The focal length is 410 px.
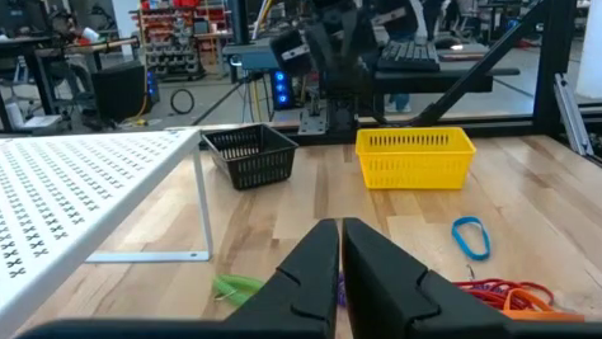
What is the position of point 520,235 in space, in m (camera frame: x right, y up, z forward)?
(0.231, -0.070, 0.432)

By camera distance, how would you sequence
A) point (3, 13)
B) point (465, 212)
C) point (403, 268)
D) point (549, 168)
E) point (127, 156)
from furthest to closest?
point (3, 13), point (549, 168), point (465, 212), point (127, 156), point (403, 268)

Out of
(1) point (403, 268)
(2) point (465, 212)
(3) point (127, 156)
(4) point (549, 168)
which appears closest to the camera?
(1) point (403, 268)

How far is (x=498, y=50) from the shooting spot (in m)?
0.685

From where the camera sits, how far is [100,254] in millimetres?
456

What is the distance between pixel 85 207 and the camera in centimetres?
24.9

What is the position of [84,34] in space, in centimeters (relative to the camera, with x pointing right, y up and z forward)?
(-211.2, 131.4, 397.3)

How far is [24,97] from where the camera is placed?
167.12 inches

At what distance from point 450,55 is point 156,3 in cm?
351.7

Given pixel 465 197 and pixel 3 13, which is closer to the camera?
pixel 465 197

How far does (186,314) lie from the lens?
0.358 metres

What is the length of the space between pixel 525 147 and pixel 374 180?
29.6cm

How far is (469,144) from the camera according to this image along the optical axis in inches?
21.87

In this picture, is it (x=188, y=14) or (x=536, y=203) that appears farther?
(x=188, y=14)

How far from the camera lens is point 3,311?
16.5 cm

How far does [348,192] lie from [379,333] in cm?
49.3

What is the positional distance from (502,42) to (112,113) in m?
4.034

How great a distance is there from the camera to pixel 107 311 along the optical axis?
1.205 ft

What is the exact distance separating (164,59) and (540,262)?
169.93 inches

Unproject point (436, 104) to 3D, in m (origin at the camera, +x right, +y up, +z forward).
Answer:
(0.240, 0.115, 0.726)

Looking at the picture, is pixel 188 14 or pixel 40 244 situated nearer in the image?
pixel 40 244

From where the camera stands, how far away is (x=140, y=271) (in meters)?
0.424

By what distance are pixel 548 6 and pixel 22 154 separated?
29.86 inches
